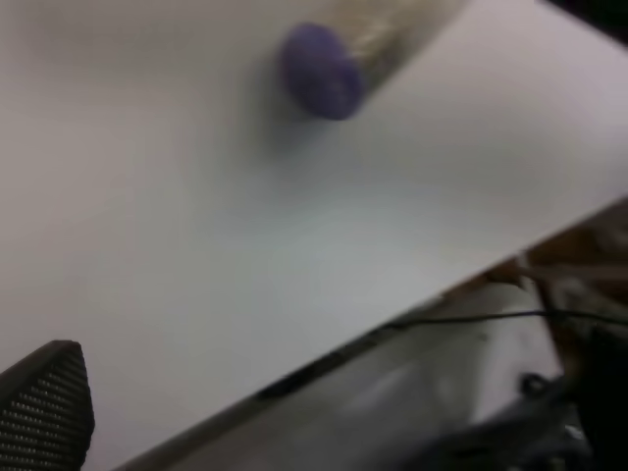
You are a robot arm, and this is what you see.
<question>How far back from the lens is point (97, 84)?
A) 0.329 meters B) 0.494 meters</question>
<answer>A</answer>
<question>Camera-wise, point (402, 415) or point (40, 27), which is closer?
A) point (40, 27) B) point (402, 415)</question>
<answer>A</answer>
<question>Which sits closer to the camera, point (77, 81) or point (494, 133), in this frame?
A) point (77, 81) B) point (494, 133)</question>
<answer>A</answer>
<question>How far does point (74, 173) lie from the point of view of this shot?
A) 0.597 meters B) 0.322 meters C) 0.093 meters D) 0.173 meters</question>
<answer>B</answer>
<question>Is the separation between point (453, 359) and the camera under 0.3 meters?
A) No B) Yes</question>
<answer>A</answer>
